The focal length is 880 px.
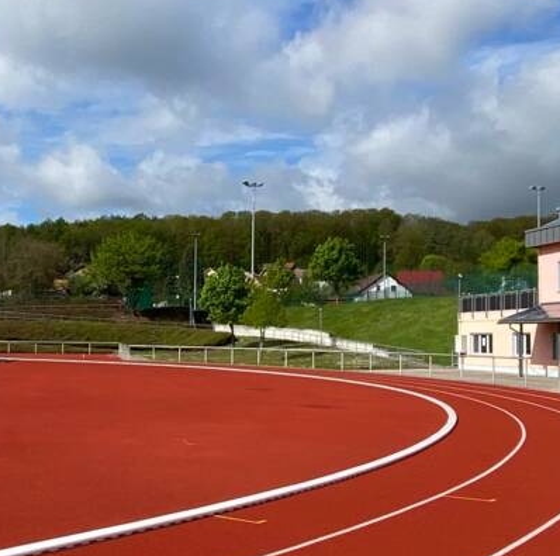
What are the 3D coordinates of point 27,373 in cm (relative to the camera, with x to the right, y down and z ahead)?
(-1048, 399, 3768)

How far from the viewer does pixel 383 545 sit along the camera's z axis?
8890 mm

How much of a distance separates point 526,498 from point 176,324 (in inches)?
2533

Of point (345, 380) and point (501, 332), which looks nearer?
point (345, 380)

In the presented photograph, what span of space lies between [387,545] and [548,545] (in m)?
1.64

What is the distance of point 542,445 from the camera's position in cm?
1607

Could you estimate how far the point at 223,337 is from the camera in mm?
63007

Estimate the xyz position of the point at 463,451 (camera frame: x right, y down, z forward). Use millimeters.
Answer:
(3277, 3088, 15473)

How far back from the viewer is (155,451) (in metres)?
15.8

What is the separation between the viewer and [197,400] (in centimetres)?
2580

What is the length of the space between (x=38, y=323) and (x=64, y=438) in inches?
1970

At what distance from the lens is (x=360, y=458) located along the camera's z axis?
14.8m

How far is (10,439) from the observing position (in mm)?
17502

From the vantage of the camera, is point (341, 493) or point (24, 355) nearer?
point (341, 493)

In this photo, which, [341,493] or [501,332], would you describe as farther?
[501,332]

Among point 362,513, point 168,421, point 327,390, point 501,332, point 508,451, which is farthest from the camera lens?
point 501,332

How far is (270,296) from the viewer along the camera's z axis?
6400 cm

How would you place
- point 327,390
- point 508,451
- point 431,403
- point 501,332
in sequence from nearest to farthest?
1. point 508,451
2. point 431,403
3. point 327,390
4. point 501,332

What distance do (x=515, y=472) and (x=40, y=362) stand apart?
36594 millimetres

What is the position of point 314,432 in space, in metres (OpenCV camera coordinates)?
(0.74, 3.24, 18.41)

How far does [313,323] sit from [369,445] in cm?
6172

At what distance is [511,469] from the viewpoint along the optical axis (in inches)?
531

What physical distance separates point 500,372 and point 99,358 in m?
23.8
